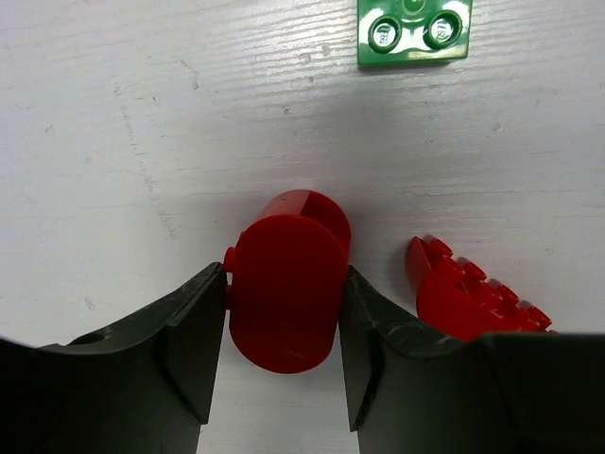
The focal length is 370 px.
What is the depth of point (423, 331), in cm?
8.1
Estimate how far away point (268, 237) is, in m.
0.123
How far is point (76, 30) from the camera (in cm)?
13.7
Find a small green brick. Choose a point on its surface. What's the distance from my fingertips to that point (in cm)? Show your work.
Where the fingertips would meet: at (282, 272), depth: about 14.9 cm
Small green brick: at (398, 30), depth: about 10.2 cm
Forward = object depth - fingertip depth = 10.2 - 14.9 = -4.7 cm
Right of the fingertips: about 3.4 cm
Down from the fingertips: about -7.2 cm
Straight-line distance = sqrt(forward^2 + right^2 + down^2) = sqrt((-4.7)^2 + 3.4^2 + (-7.2)^2) = 9.2 cm
